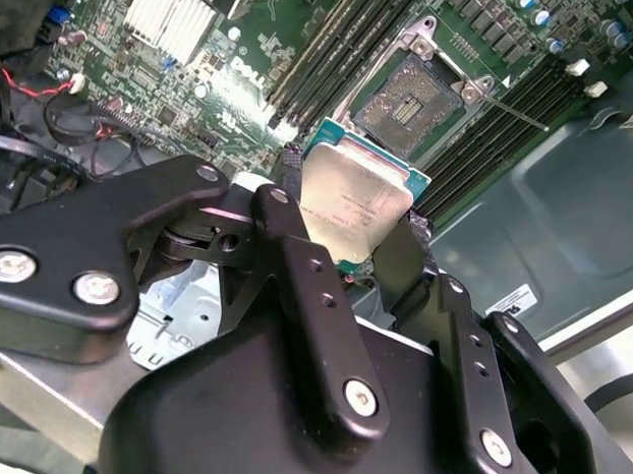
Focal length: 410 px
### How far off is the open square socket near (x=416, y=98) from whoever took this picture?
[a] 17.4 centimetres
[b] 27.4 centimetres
b

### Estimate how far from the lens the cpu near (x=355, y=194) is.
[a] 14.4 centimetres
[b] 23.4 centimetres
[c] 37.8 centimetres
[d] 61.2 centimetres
a

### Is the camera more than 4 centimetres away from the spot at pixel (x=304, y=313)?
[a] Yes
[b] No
a

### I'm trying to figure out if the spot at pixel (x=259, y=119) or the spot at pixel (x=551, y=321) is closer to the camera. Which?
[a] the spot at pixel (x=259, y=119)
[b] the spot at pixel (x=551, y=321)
b

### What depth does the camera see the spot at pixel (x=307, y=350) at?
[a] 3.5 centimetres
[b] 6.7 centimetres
b

